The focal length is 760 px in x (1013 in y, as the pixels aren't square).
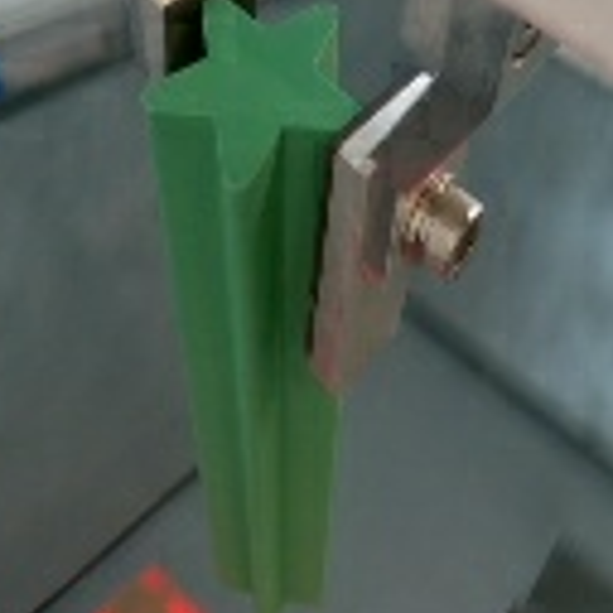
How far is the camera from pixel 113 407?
1.571ft

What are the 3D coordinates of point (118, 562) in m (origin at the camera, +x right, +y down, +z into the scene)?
(-0.120, 0.123, 0.466)

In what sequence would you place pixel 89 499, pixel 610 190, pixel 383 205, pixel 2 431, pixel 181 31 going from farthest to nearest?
1. pixel 610 190
2. pixel 89 499
3. pixel 2 431
4. pixel 181 31
5. pixel 383 205

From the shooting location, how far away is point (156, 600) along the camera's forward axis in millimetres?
338

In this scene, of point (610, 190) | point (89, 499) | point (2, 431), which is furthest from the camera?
point (610, 190)

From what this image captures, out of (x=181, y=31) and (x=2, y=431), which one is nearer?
(x=181, y=31)

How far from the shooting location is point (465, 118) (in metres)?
0.108

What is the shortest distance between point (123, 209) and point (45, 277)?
6.8 centimetres

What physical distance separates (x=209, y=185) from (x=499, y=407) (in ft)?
1.764

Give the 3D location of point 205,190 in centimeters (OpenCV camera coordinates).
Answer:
(-1.7, -1.4, 12.6)

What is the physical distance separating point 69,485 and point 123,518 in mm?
41

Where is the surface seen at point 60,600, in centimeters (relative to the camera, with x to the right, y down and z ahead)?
(-15.1, 13.5, 44.0)

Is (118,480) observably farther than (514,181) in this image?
No

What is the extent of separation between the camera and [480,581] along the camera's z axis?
1.686 ft

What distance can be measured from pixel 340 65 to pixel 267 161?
562 mm

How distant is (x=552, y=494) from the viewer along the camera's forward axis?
578 mm

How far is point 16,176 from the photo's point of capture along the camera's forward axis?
1.486 ft

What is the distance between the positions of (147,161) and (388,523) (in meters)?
0.252

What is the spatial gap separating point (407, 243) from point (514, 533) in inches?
18.67

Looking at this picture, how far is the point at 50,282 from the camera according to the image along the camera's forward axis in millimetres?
459

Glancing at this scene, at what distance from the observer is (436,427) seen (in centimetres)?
60.2

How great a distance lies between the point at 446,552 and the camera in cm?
52.3

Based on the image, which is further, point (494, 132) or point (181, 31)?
point (494, 132)
